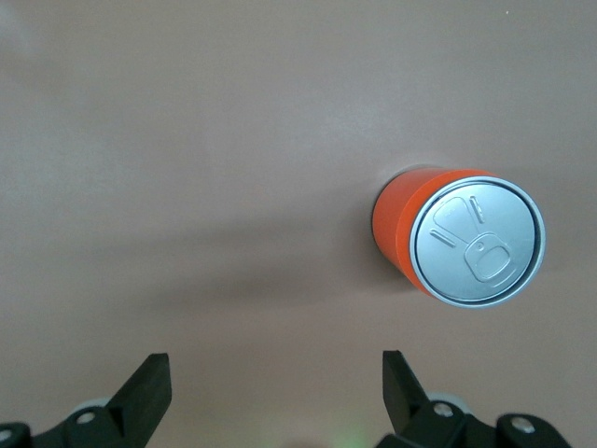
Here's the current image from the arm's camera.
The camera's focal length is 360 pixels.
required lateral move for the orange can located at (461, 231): right
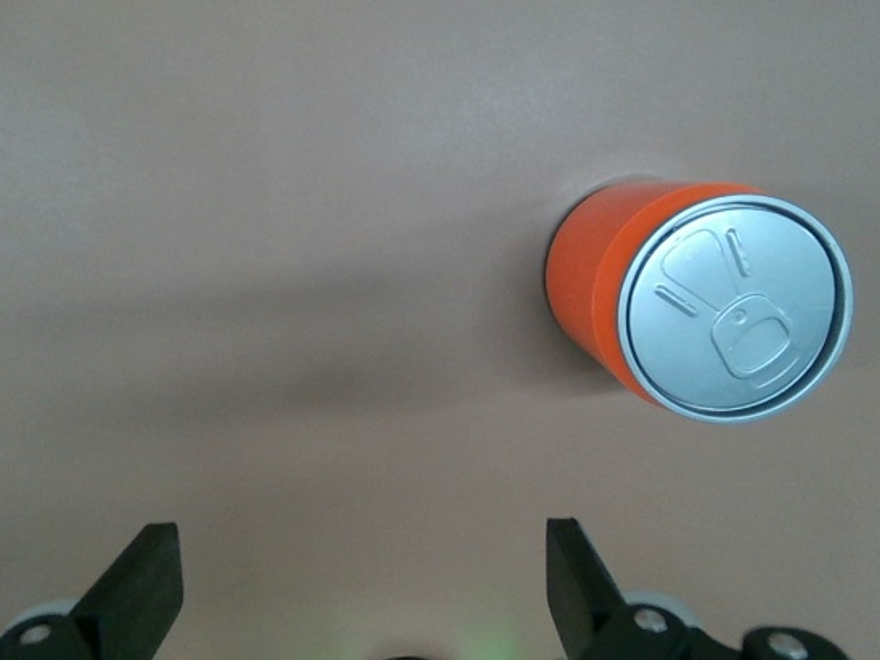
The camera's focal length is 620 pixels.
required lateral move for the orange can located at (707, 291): right
